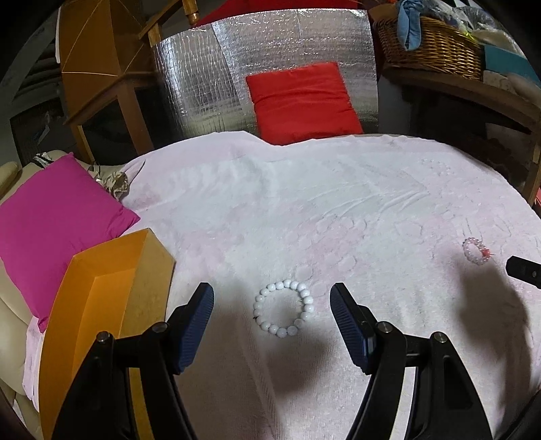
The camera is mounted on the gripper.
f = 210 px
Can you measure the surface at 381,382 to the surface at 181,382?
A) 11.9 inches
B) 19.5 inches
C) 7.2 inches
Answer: C
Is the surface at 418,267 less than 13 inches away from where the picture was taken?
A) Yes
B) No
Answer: A
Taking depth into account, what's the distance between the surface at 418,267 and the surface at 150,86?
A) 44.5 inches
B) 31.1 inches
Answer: A
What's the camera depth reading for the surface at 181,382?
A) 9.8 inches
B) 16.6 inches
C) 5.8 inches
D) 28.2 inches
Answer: C
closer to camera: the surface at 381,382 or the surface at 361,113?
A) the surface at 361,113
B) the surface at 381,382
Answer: B
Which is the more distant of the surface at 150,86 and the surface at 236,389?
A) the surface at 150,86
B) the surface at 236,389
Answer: A
